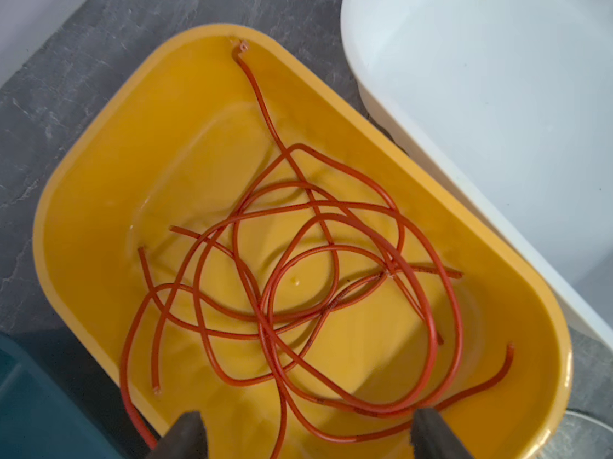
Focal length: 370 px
The spot at (478, 245) lies at roughly 17 cm from the camera.
The spot at (227, 269) lies at roughly 24 cm from the camera.
The spot at (462, 40) lies at roughly 23 cm from the camera.
The spot at (402, 329) lies at roughly 22 cm from the camera.
The spot at (124, 207) lies at roughly 23 cm from the camera.
The spot at (84, 422) lies at roughly 18 cm from the camera.
The vector from the spot at (402, 329) to the spot at (478, 245) has a length of 8 cm.
The estimated distance from the spot at (84, 422) to the spot at (227, 269) is 10 cm.
